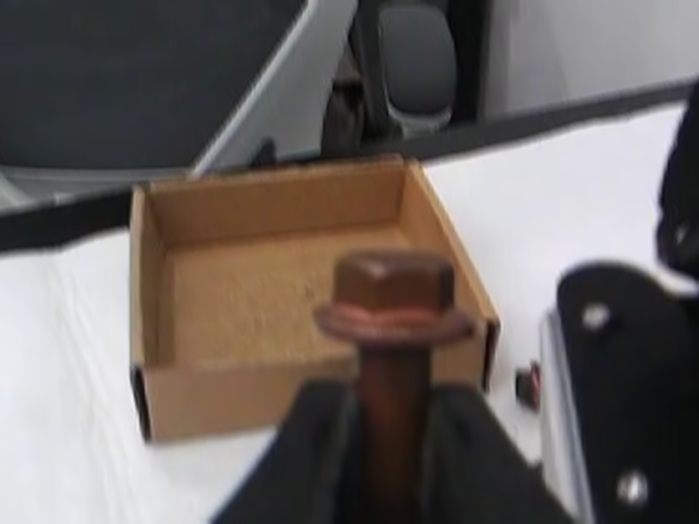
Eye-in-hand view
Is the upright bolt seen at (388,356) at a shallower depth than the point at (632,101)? yes
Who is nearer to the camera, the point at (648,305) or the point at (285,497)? point at (285,497)
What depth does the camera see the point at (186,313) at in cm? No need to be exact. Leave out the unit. 47
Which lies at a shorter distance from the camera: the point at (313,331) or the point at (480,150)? point at (313,331)
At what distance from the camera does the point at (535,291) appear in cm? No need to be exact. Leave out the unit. 48
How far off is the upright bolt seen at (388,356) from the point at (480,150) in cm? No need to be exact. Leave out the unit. 53
